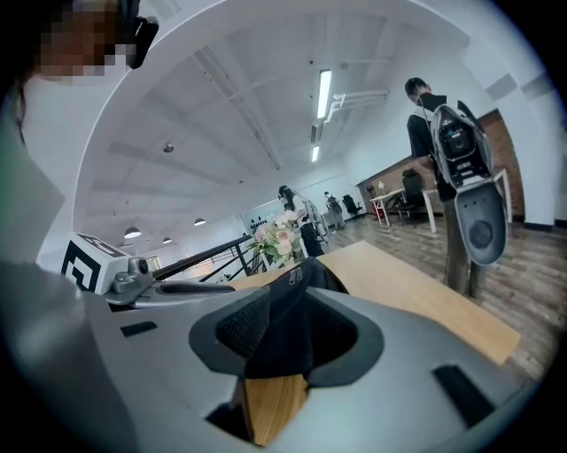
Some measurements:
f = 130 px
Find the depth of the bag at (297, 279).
0.225 m

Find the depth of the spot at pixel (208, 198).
5.616 m

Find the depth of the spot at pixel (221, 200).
5.634 m

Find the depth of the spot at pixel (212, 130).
2.530 m

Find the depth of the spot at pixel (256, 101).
2.111 m

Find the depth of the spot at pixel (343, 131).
3.545 m

